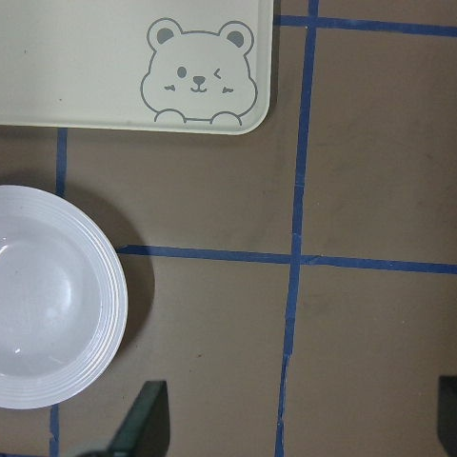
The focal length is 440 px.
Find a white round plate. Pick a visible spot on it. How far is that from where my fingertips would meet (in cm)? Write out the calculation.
Where the fingertips would meet: pixel (301, 391), depth ≈ 16.0 cm
White round plate: pixel (27, 324), depth ≈ 45.6 cm
Ahead = object depth − fingertip depth = 45.6 − 16.0 = 29.6 cm
Right of the fingertips ≈ -26.5 cm
Down from the fingertips ≈ 4.3 cm
Distance = √(ahead² + right² + down²) = √(29.6² + (-26.5)² + 4.3²) = 40.0 cm
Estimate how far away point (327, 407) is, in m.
0.472
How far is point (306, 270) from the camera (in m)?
0.458
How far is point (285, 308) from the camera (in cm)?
46.2
